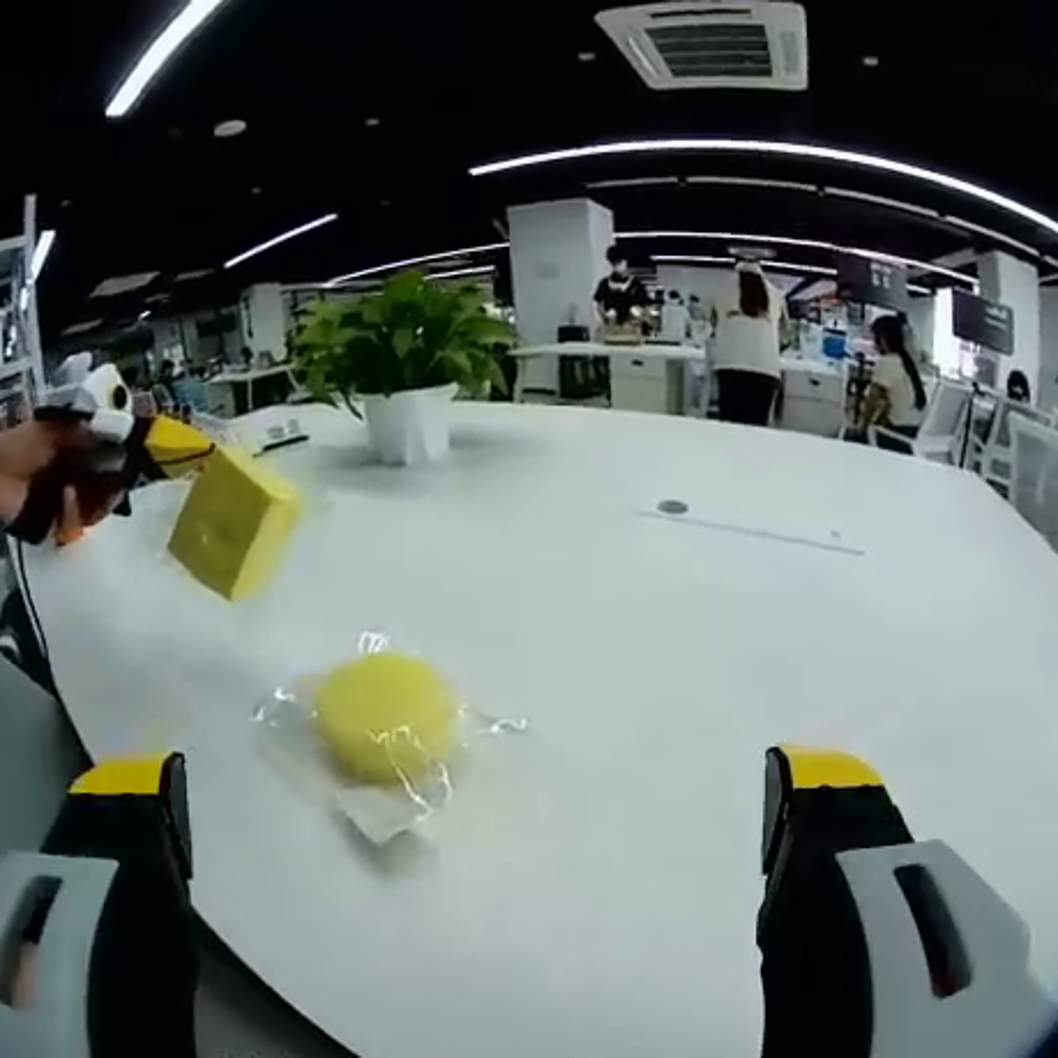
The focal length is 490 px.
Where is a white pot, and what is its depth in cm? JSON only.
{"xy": [413, 425], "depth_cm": 77.2}
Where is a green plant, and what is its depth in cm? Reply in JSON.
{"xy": [404, 342], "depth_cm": 66.7}
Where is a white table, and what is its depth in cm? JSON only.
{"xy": [842, 669], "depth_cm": 28.2}
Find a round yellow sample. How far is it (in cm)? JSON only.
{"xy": [388, 711], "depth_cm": 25.6}
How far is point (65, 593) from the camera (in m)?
0.49
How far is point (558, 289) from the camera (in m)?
5.21
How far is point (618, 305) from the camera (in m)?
3.80
